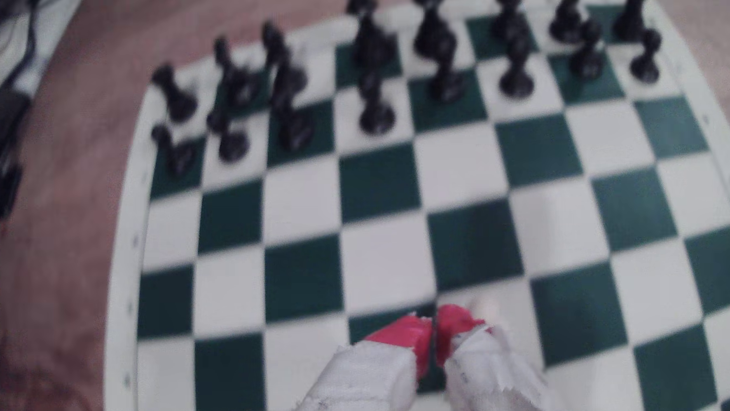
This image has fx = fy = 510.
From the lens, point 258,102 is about 11 inches away.
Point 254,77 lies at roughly 11 inches from the camera.
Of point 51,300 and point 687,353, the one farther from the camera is point 51,300.
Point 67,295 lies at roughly 10 inches from the camera.
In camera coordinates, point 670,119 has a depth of 8 inches.
